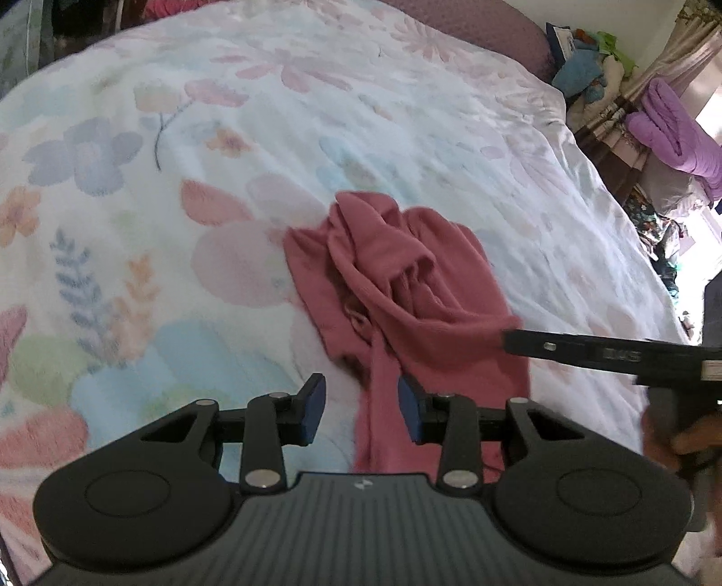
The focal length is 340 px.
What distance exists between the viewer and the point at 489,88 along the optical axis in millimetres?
1169

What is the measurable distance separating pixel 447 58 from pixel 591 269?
115.8 centimetres

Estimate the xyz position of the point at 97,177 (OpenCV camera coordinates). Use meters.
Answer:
(-0.299, -0.138, 0.275)

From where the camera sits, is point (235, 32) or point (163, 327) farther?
point (235, 32)

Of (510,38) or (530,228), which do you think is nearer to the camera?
(530,228)

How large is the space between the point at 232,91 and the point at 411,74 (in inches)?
26.81

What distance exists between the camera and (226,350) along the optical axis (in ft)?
0.788

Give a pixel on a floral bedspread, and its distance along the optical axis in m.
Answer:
[180,135], 0.363 m

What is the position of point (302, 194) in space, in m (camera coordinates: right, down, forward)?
(-0.067, -0.120, 0.367)

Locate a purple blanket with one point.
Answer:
[671, 131]

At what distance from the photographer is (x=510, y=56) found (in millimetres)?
1339

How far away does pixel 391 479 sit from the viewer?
0.061 m

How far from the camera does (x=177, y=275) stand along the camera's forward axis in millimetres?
259

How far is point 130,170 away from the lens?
0.992 feet

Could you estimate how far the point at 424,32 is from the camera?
118.5cm

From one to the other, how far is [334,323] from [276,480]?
0.211 m

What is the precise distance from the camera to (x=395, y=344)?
26.8cm

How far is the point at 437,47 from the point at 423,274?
1.445 metres

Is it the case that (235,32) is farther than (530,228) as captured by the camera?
Yes

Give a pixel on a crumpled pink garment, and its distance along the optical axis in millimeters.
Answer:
(405, 289), 279 millimeters
